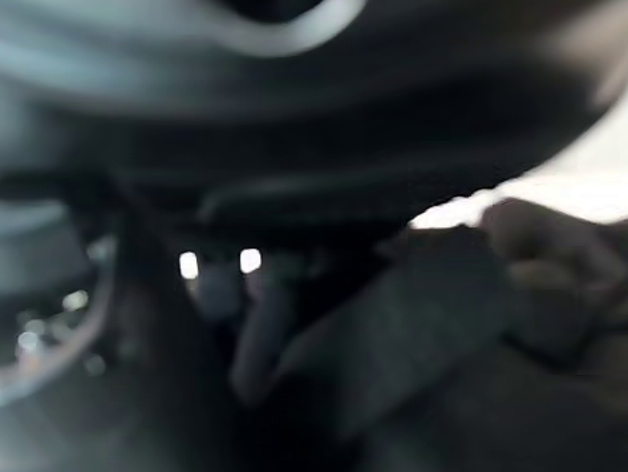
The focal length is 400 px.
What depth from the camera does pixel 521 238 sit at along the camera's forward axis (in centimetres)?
15.1

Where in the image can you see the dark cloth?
[493,390]

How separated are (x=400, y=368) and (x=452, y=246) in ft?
0.094

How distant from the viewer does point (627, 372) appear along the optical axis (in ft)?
0.321

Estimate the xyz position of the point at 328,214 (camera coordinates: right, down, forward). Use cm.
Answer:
(0.3, -0.4, 7.5)

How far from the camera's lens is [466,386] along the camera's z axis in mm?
89

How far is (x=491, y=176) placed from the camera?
0.241ft

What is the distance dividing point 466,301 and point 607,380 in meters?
0.045

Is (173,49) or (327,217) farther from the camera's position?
(327,217)

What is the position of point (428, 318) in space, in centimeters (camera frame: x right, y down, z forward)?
(2.2, 1.6, 8.0)

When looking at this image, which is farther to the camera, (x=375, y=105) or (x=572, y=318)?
(x=572, y=318)

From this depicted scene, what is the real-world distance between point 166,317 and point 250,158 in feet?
0.087

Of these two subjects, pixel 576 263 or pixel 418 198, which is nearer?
pixel 418 198

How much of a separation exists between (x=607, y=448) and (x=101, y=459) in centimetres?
9.4

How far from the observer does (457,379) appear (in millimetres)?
89

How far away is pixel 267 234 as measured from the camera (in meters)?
0.079

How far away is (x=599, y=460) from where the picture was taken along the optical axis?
79mm

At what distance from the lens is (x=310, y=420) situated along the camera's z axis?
0.077 m
